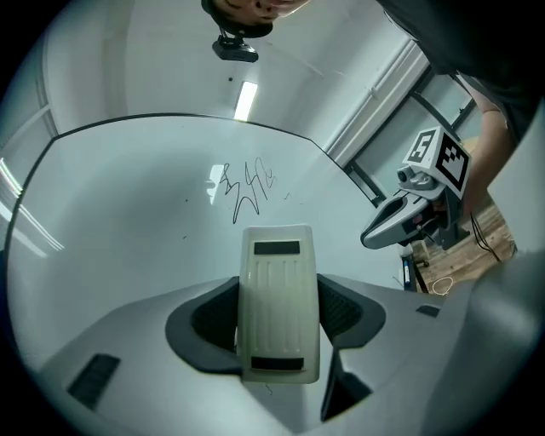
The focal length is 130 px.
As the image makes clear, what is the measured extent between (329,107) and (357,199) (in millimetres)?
1721

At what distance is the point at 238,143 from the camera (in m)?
0.306

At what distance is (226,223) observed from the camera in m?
0.174

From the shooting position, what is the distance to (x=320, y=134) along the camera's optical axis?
1632 mm

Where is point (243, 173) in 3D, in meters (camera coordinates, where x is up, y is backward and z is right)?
(0.090, -0.250, -0.060)

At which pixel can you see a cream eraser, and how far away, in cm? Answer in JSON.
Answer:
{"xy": [277, 311], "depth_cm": 7.0}

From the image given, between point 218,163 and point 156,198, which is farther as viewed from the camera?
point 218,163

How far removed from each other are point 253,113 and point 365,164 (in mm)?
1973

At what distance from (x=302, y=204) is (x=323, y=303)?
0.236 m

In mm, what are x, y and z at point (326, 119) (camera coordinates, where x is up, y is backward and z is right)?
(1383, -1478, 750)

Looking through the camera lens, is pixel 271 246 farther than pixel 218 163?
No

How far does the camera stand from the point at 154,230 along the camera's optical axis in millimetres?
118

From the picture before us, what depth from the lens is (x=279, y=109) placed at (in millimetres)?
1676

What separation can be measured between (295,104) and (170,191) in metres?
2.391

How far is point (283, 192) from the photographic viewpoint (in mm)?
280

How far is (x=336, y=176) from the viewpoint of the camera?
0.559 metres

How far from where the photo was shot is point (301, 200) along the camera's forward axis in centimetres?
29.9

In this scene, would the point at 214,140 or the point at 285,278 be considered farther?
the point at 214,140
